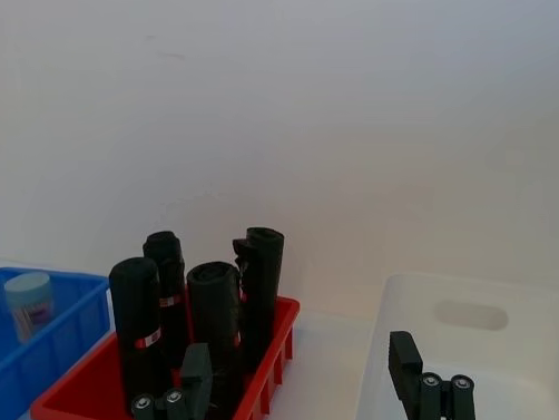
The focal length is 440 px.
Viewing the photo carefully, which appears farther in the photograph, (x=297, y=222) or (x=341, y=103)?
(x=297, y=222)

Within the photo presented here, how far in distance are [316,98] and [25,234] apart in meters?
0.566

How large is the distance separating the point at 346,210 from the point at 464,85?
20.0 cm

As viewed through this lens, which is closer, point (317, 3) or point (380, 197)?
point (317, 3)

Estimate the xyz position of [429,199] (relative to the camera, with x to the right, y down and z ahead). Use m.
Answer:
(0.180, -0.012, 0.521)

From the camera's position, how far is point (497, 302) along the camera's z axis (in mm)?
461

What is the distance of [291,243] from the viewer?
1.982 feet

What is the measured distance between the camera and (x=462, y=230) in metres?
0.518

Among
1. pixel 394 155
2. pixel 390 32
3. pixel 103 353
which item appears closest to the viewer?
pixel 103 353

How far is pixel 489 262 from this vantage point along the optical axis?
20.46 inches

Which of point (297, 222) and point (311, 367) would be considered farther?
point (297, 222)

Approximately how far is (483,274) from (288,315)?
0.243 meters

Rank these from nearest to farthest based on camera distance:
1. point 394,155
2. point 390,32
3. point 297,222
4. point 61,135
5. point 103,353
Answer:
point 103,353 → point 390,32 → point 394,155 → point 297,222 → point 61,135

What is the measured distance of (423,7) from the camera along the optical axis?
1.510 ft

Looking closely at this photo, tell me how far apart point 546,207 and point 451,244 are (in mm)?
110

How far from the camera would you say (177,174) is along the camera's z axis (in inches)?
24.76

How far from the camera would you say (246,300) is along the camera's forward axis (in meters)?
0.487

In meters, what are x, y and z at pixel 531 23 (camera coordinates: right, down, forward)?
(0.253, -0.187, 0.431)

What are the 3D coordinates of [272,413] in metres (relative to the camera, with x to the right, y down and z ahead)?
(-0.007, 0.216, 0.460)

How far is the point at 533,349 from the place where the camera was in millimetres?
454

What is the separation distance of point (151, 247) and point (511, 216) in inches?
15.92

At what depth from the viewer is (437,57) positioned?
47.1 centimetres

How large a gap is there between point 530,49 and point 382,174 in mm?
200
